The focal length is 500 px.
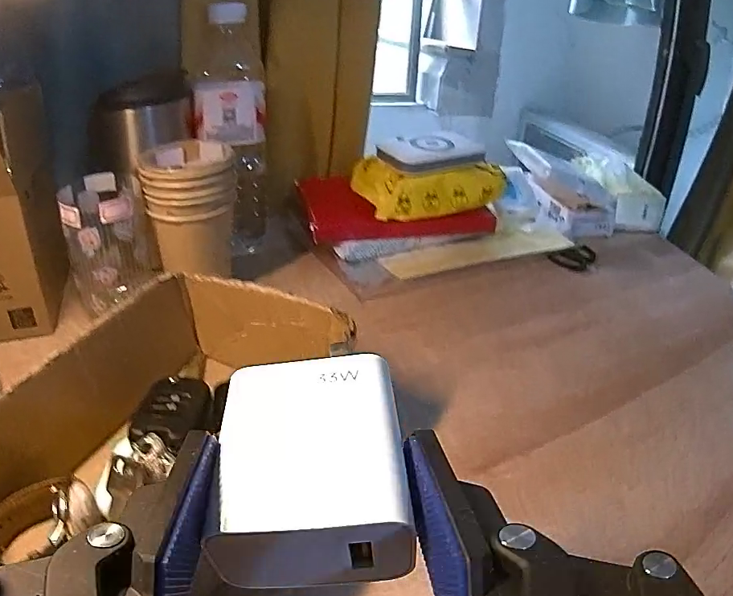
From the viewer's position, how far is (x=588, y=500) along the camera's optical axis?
0.251 meters

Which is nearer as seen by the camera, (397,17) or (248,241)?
(248,241)

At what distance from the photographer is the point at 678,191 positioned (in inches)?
39.15

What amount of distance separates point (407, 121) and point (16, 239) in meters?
2.081

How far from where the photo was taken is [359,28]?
0.416 metres

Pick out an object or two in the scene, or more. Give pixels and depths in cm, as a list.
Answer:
- white charger (314, 469): 10.3 cm
- tabletop (599, 429): 29.9 cm

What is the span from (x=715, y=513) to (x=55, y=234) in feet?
1.754

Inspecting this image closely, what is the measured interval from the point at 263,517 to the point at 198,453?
0.83 inches

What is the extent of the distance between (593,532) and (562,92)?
2517 millimetres

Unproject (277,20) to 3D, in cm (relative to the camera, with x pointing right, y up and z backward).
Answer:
(-7.3, 24.8, -38.8)

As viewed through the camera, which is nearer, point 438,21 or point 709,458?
point 709,458

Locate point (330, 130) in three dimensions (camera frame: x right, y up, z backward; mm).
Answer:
(-34, 169, -483)

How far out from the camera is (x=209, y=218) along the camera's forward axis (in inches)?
13.22

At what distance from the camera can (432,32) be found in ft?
7.080

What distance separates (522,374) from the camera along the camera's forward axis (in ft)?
1.114

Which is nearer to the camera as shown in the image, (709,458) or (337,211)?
(709,458)

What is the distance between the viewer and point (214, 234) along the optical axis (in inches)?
13.74

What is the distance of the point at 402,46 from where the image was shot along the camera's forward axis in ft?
7.151
